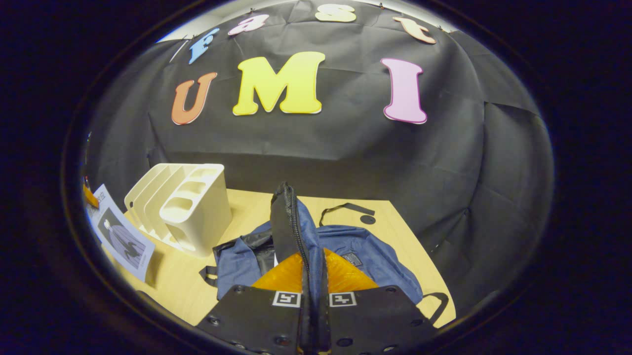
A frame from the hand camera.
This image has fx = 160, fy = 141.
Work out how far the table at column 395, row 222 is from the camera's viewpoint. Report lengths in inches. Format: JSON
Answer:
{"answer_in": 20.7}
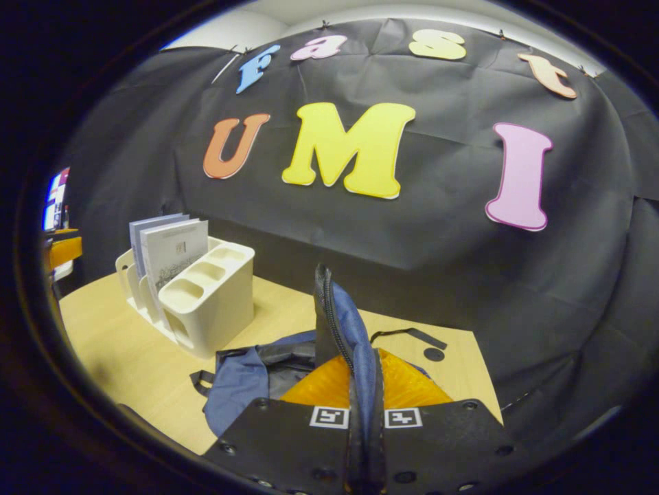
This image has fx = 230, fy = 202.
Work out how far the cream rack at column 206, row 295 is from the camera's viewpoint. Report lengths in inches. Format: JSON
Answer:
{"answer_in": 13.2}
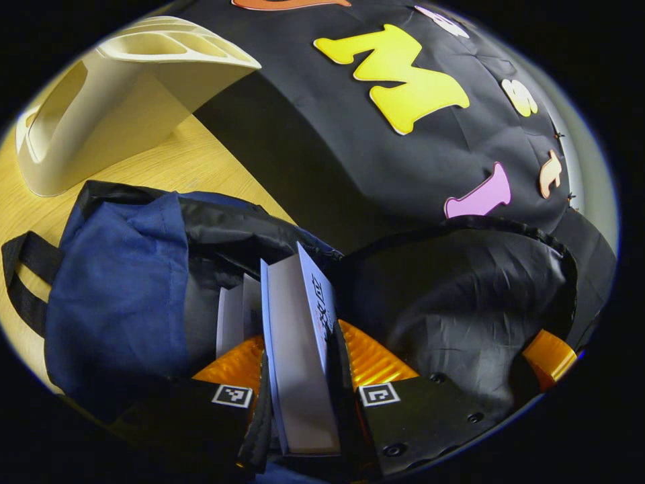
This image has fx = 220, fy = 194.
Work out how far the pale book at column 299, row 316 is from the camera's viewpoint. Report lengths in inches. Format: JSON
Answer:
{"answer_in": 4.9}
